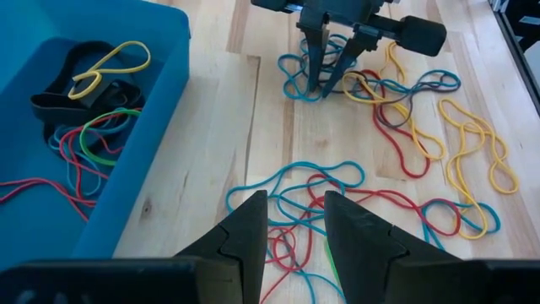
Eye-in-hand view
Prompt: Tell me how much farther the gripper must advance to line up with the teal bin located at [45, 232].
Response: 8.9 centimeters.

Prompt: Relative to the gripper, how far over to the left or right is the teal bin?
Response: 19.6 centimeters left.

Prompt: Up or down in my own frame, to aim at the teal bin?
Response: Down.

